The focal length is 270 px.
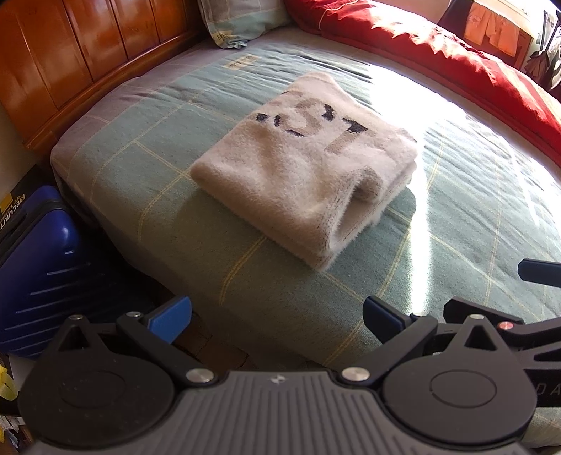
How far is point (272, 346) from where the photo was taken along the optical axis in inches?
10.25

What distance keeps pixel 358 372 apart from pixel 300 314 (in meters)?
0.186

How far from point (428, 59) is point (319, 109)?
0.619 metres

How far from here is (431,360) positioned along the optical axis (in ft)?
0.201

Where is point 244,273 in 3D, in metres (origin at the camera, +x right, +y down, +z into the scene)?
(-0.035, 0.044, 0.256)

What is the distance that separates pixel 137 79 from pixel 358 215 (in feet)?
2.038

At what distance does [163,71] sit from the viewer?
534 mm

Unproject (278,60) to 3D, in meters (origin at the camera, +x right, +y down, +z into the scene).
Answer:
(-0.005, -0.418, 0.572)

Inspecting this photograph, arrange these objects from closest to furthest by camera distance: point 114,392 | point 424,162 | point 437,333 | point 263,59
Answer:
point 114,392 < point 437,333 < point 424,162 < point 263,59

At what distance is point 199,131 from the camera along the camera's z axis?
372 millimetres

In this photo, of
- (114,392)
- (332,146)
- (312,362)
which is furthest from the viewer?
(332,146)

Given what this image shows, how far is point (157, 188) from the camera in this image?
0.305 meters

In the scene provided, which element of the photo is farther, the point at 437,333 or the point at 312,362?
the point at 312,362

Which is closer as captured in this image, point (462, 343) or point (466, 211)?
point (462, 343)

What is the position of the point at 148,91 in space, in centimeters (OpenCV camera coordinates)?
(-27.9, -29.3, 46.4)

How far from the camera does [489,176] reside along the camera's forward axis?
40.1cm

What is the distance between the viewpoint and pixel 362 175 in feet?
0.750

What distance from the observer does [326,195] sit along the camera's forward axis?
220 mm

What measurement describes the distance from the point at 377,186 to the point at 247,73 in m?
0.446

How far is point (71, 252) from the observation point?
0.290 m

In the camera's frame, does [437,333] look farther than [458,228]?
No

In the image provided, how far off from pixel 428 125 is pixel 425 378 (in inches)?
21.94

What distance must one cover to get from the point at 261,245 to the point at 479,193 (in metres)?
0.385
